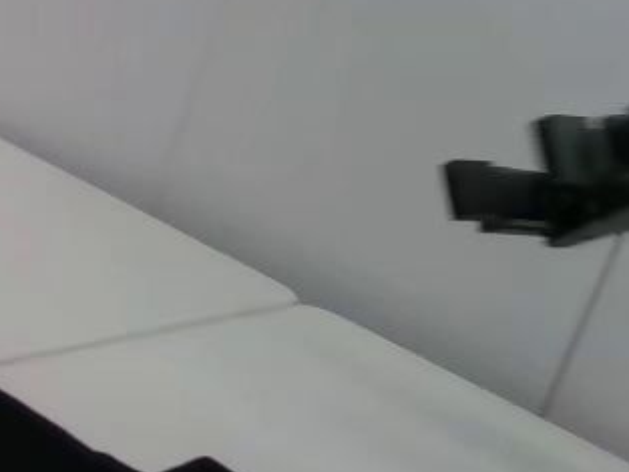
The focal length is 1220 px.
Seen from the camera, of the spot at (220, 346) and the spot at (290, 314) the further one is the spot at (290, 314).
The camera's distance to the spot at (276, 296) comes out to 90 centimeters.
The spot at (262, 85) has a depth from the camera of 95 centimeters.
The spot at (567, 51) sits 86 centimeters from the camera.
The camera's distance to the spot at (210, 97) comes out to 97 centimeters.
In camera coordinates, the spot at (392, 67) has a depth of 91 centimeters.
